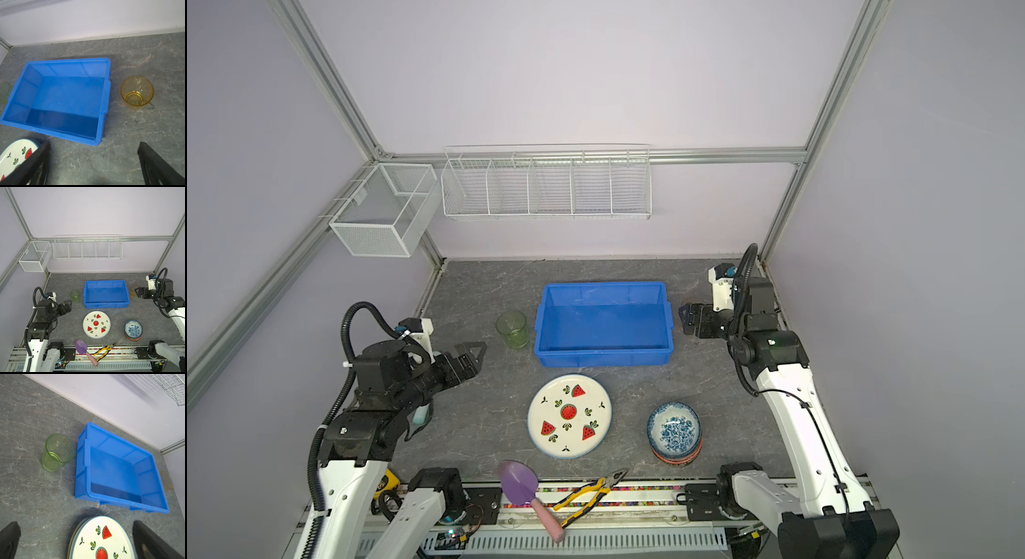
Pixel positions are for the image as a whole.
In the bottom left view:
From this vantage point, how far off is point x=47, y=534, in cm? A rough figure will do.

28 cm.

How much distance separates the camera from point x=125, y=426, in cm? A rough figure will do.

74 cm.

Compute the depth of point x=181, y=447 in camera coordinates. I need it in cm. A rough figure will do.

88 cm.

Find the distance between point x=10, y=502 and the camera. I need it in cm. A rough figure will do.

26 cm.

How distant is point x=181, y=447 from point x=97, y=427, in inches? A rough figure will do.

29 in.

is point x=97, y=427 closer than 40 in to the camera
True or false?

True.

